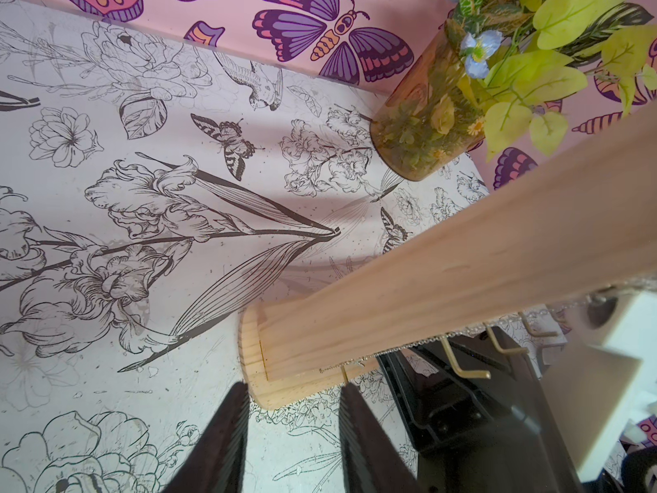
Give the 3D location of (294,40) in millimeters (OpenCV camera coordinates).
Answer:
(-59, -320, 450)

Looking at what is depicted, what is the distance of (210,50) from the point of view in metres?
0.37

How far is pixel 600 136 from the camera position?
0.303 feet

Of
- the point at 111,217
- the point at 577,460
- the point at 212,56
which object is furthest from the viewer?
the point at 212,56

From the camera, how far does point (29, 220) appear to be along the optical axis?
19.5 cm

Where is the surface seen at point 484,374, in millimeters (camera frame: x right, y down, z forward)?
(80, 62, 156)

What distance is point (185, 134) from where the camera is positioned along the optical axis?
300 mm

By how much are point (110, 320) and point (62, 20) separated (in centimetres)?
32.1

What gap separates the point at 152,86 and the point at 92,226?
7.09 inches

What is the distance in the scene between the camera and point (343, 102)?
50.0cm

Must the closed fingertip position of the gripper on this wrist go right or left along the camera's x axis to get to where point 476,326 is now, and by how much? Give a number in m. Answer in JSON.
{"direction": "right", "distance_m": 0.068}

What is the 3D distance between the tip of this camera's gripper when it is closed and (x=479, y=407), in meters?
0.11

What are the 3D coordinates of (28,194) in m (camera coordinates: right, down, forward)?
(-0.249, -0.040, 0.200)

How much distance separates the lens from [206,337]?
238mm

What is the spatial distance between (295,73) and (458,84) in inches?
9.73

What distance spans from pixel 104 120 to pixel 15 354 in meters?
0.21

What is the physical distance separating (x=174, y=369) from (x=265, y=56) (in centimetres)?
46.0

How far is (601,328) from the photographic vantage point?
5.39 inches

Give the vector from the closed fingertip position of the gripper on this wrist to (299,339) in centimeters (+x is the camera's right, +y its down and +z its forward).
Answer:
(-1.1, 1.3, 10.2)

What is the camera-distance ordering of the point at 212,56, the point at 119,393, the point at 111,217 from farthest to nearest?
the point at 212,56 > the point at 111,217 > the point at 119,393

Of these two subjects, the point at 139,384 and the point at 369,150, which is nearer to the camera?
the point at 139,384

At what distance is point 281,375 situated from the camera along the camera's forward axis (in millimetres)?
221

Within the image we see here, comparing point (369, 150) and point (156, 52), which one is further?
point (369, 150)

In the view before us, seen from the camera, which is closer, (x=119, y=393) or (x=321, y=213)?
(x=119, y=393)

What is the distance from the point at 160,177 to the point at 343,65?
0.42 metres

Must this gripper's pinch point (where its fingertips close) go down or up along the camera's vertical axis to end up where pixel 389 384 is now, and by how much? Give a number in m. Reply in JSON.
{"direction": "down", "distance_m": 0.032}

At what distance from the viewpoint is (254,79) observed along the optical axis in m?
0.40
